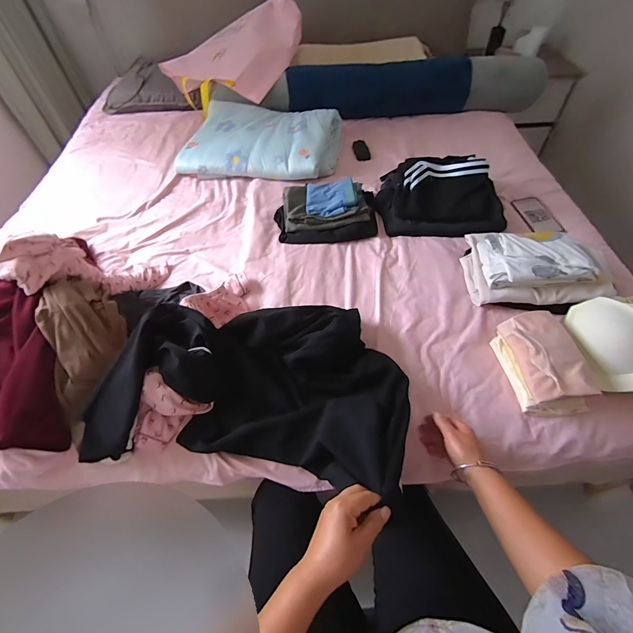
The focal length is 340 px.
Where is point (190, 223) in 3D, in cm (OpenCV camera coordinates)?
(-37.5, -27.6, 102.0)

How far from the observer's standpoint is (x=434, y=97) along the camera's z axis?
132.7cm

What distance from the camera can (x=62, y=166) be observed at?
4.221 ft

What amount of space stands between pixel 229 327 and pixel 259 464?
26.3 centimetres

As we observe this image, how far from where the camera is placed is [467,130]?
1.231 metres

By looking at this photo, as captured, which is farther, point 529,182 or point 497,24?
point 497,24

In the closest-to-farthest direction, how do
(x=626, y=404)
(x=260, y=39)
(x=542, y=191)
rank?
(x=626, y=404)
(x=542, y=191)
(x=260, y=39)

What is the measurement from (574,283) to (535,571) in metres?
0.580

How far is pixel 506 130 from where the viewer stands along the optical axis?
1.199m

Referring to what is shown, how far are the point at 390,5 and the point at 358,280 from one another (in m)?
1.765

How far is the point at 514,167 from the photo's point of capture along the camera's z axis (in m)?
1.110

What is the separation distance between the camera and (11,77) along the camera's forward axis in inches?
59.66

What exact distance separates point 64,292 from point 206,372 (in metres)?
0.342

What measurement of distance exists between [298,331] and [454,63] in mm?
1221

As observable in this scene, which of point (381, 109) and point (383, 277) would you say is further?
point (381, 109)

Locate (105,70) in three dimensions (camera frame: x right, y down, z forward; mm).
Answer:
(-1168, -1360, 1898)

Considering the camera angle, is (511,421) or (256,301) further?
(256,301)

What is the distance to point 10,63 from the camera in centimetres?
150.0

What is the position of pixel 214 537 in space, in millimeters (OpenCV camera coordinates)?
(-393, 852, 1326)

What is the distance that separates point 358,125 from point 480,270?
2.838ft

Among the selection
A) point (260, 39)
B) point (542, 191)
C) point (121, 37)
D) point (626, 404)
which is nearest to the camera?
point (626, 404)

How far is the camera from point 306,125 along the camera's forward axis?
115.3cm

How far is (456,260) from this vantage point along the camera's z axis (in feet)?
2.844
